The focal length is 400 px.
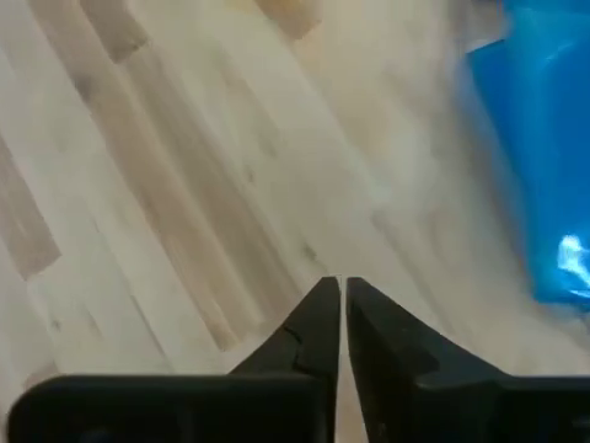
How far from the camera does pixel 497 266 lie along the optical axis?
277mm

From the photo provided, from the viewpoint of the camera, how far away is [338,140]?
0.309 m

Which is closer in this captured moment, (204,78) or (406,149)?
(406,149)

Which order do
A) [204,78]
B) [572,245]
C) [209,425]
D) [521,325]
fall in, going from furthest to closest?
[204,78], [521,325], [572,245], [209,425]

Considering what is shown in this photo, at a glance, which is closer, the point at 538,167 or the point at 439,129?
the point at 538,167

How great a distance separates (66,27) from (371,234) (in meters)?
0.337

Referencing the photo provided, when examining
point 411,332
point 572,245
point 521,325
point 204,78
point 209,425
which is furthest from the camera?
point 204,78

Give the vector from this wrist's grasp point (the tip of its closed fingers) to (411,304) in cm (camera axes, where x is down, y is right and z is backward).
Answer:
(4.2, 7.2, -17.9)

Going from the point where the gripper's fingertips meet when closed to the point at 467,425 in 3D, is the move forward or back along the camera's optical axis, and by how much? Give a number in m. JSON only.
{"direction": "back", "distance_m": 0.066}

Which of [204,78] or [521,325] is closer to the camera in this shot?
[521,325]

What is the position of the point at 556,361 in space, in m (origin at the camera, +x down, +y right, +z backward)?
(0.095, 0.178, -0.265)

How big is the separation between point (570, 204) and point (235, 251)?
0.230m

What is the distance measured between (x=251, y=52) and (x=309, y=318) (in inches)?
11.79

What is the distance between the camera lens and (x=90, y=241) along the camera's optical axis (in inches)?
13.74

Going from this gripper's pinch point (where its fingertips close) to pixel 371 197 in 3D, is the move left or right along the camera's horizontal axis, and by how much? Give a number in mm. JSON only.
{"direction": "right", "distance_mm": 46}

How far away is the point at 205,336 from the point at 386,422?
0.886ft

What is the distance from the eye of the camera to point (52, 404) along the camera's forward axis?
35 millimetres

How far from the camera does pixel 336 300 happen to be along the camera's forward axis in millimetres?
89

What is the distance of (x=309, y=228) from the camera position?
30.9 cm

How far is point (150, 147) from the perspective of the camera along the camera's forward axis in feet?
1.126

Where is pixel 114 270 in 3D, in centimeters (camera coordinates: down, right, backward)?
(4.2, -15.4, -34.2)

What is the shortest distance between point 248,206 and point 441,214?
0.484 feet

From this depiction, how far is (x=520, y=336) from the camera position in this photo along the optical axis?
27.1 cm

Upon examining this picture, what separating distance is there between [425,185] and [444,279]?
0.230ft

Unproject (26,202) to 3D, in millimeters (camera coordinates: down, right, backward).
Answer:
(-17, -246, -366)

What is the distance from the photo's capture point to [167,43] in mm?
347

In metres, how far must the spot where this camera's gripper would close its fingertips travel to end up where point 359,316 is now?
0.023
